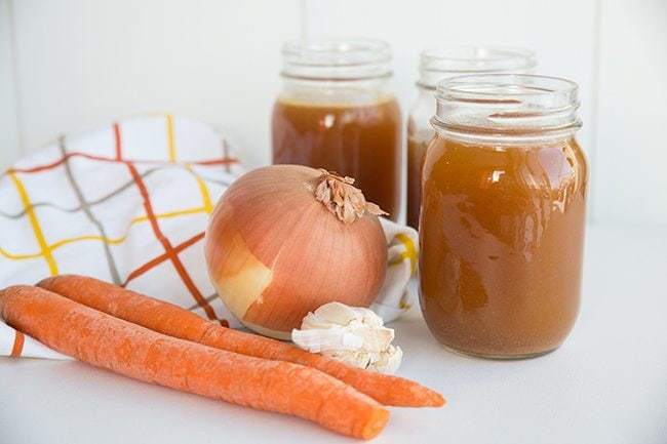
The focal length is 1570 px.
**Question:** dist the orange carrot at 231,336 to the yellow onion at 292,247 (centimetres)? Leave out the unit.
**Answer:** 5.2

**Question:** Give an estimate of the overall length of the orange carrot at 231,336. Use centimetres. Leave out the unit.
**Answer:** 20.3

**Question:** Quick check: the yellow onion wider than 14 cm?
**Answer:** no

